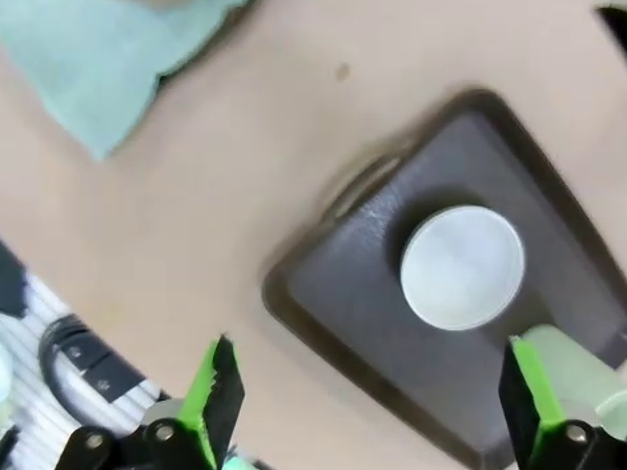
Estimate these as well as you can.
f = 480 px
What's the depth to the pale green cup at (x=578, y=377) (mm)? 378 mm
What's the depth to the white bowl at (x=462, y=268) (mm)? 449 mm
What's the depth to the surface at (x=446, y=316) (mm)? 428 mm
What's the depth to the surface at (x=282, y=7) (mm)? 391 mm
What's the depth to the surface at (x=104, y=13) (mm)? 375 mm
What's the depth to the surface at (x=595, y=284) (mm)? 481 mm
